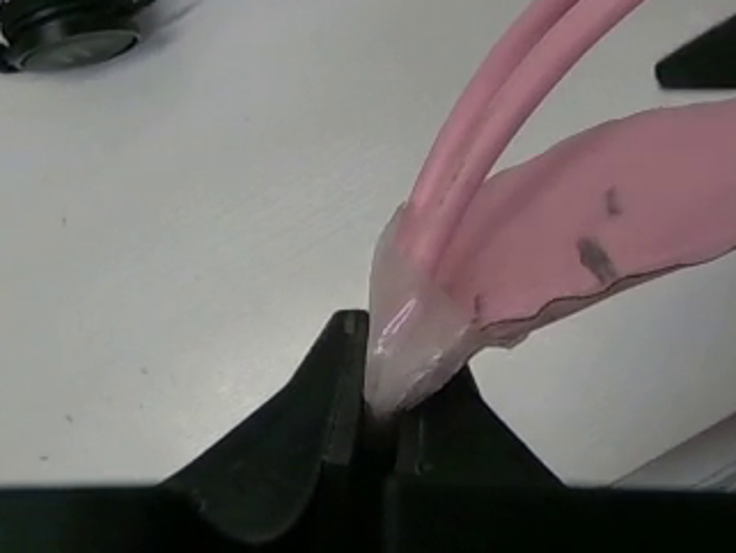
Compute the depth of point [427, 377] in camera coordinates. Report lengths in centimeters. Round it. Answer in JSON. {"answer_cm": 11}
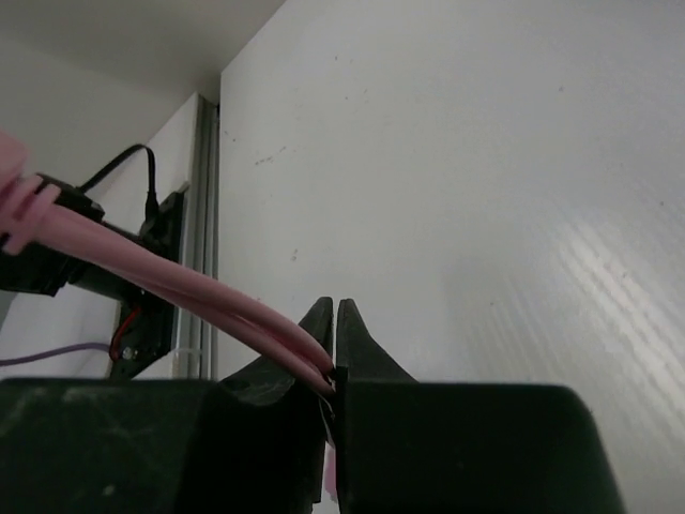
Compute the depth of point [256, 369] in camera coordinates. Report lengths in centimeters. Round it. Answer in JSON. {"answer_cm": 8}
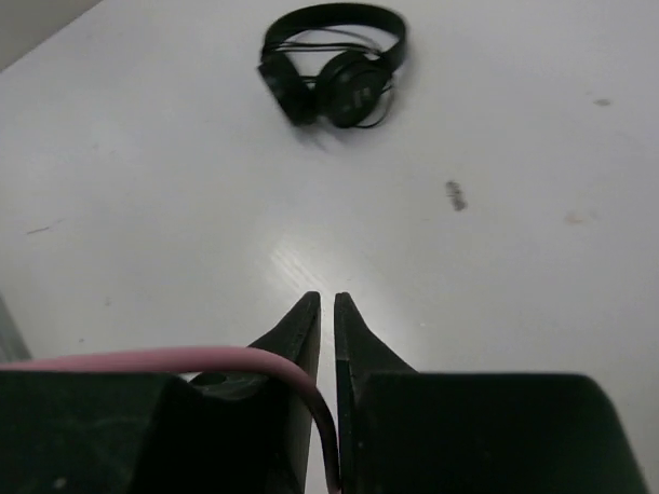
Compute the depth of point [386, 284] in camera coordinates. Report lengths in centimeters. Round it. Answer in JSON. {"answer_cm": 36}
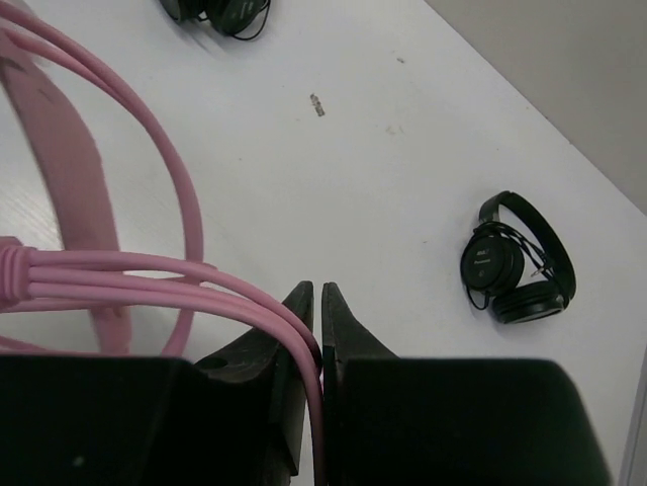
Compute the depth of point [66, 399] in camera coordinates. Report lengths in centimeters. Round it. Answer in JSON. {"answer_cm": 3}
